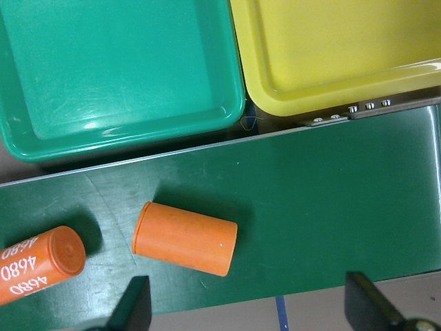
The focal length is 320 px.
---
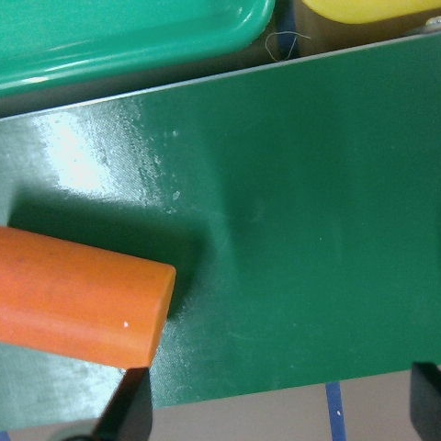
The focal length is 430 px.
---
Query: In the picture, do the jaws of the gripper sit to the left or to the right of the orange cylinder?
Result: right
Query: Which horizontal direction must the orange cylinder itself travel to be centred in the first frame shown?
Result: right
